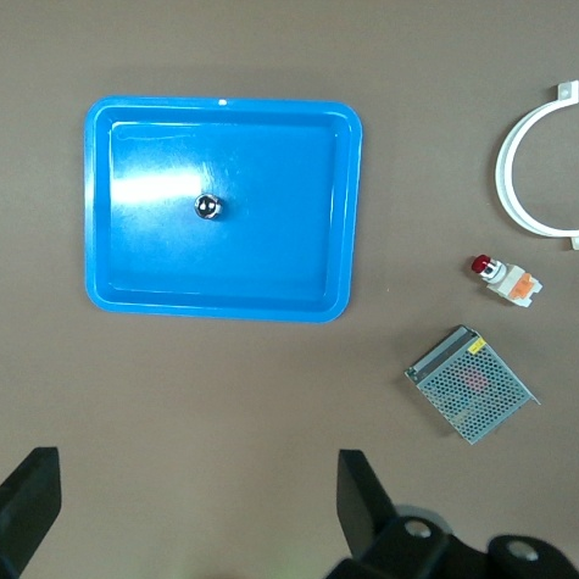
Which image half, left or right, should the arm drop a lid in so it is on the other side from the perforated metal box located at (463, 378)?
Left.
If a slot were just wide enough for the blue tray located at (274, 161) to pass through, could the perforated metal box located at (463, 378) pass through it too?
Yes.
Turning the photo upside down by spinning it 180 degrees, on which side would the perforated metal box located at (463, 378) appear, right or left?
Left.
